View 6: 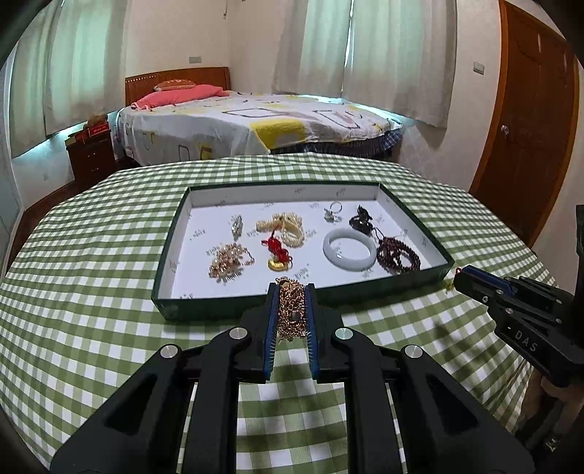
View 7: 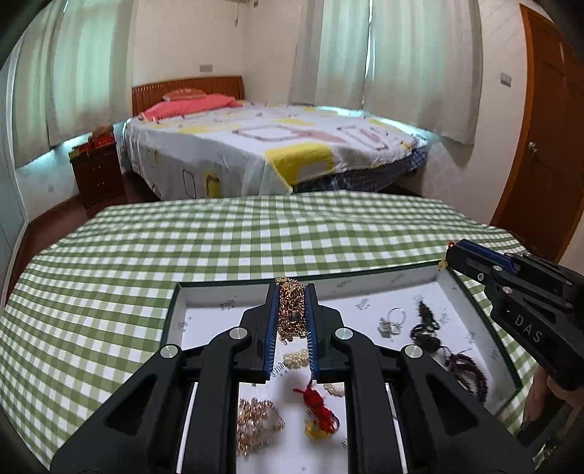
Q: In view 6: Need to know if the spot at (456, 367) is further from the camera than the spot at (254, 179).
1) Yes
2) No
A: 2) No
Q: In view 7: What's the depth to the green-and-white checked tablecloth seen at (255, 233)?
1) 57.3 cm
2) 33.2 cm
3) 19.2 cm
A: 2) 33.2 cm
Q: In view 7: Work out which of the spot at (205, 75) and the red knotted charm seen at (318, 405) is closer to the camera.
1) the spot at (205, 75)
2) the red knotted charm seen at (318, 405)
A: 2) the red knotted charm seen at (318, 405)
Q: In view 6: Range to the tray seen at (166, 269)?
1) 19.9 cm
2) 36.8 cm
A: 1) 19.9 cm
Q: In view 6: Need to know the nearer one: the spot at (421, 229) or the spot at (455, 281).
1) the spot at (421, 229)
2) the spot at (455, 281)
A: 2) the spot at (455, 281)
